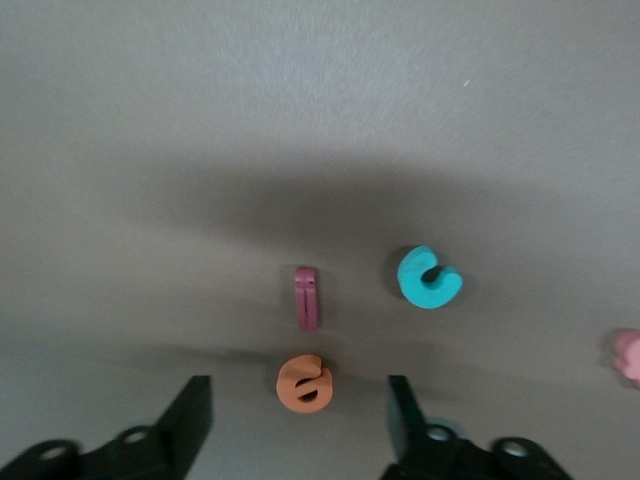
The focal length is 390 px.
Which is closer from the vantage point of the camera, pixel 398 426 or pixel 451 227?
pixel 398 426

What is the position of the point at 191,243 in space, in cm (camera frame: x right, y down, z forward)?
(-5.6, 0.0, 16.4)

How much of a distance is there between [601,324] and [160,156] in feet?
0.66

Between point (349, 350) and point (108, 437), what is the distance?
0.432 ft

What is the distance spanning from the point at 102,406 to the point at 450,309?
0.568 feet

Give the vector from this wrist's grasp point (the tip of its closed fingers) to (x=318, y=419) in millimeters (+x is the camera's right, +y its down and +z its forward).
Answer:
(8, 23, 23)

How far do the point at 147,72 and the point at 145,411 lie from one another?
0.509ft

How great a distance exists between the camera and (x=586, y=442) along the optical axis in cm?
18.7

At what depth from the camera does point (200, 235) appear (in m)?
0.16

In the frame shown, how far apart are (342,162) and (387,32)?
0.05m

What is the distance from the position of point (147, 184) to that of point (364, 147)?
0.09 metres

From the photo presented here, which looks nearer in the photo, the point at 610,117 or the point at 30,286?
the point at 610,117

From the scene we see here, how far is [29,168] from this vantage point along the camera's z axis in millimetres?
157

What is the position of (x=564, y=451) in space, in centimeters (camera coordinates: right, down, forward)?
(11.8, 10.2, 18.8)

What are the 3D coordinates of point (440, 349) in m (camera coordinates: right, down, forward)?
(0.053, 0.048, 0.175)

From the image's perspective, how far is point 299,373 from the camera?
17.3 centimetres

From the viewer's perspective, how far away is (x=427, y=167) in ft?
0.50

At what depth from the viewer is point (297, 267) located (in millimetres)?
165

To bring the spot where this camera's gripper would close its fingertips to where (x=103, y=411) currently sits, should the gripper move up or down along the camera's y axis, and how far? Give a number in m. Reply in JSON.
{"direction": "down", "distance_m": 0.021}

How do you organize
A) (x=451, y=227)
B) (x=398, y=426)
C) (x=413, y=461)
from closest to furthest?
(x=413, y=461), (x=398, y=426), (x=451, y=227)

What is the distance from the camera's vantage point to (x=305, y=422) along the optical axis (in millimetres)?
188

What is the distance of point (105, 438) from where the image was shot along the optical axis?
19.5cm

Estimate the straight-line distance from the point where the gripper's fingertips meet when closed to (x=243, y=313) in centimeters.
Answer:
4.1

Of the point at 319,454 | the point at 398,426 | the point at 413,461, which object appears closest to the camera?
the point at 413,461

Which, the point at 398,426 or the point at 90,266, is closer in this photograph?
the point at 398,426

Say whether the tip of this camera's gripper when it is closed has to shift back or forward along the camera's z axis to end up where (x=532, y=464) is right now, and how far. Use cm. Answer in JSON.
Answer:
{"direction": "back", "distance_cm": 6.9}

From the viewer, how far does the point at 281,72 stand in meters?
0.14
